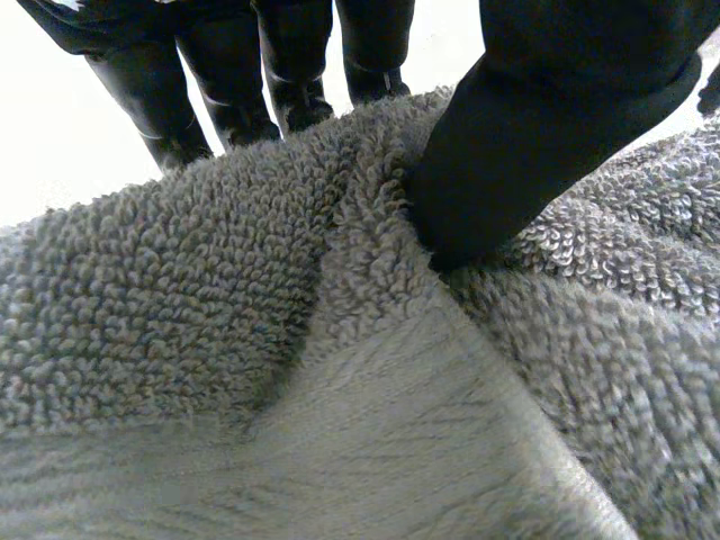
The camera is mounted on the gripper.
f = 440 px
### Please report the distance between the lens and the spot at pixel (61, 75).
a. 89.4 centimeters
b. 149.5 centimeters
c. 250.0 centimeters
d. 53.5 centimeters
d

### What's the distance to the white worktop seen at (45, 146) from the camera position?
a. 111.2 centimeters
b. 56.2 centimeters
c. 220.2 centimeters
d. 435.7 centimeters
b

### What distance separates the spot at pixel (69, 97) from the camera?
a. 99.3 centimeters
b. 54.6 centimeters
b

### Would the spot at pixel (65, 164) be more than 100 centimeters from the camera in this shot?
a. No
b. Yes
a

